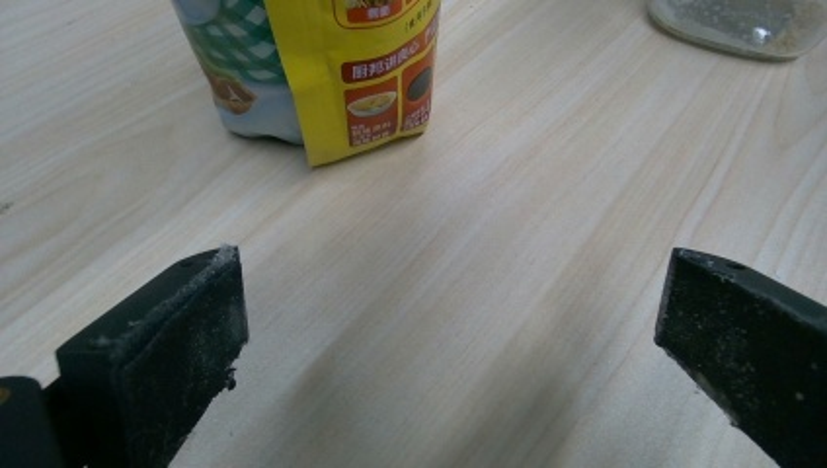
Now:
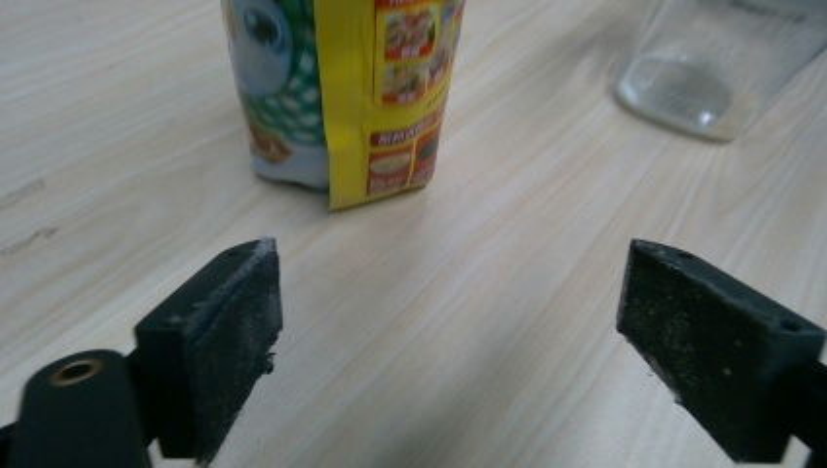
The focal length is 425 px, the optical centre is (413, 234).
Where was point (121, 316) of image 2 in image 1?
[80, 298]
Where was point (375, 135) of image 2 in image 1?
[347, 66]
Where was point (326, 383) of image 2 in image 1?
[309, 364]
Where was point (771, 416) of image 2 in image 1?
on the gripper
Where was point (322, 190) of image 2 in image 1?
[298, 143]
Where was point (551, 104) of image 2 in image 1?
[570, 30]
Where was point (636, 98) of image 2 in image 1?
[675, 16]
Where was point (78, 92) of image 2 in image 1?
[35, 52]
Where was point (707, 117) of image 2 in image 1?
[764, 32]
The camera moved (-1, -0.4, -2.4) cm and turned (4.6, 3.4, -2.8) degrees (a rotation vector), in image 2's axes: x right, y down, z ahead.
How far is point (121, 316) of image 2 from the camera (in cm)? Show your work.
In image 1: (80, 298)
Lens distortion: small
With the camera's turn undone = (80, 298) rotated by (-4.6, -3.4, 2.8) degrees = (28, 319)
Disparity in x = 28 − 121 = -93 px
Pixels from centre = 28 − 413 = -385 px
Depth = (focal length × move right − pixels from centre × move ahead) ÷ disparity = (425 × (-1) − (-385) × (-2.4)) ÷ (-93) = (-425 − 924) ÷ (-93) = -1349 ÷ (-93) = 14.5 cm
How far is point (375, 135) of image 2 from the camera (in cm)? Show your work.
In image 1: (347, 66)
Lens distortion: small
With the camera's turn undone = (347, 66) rotated by (-4.6, -3.4, 2.8) degrees = (331, 99)
Disparity in x = 331 − 375 = -44 px
Pixels from centre = 331 − 413 = -82 px
Depth = (focal length × move right − pixels from centre × move ahead) ÷ disparity = (425 × (-1) − (-82) × (-2.4)) ÷ (-44) = (-425 − 196.8) ÷ (-44) = -621.8 ÷ (-44) = 14.1 cm
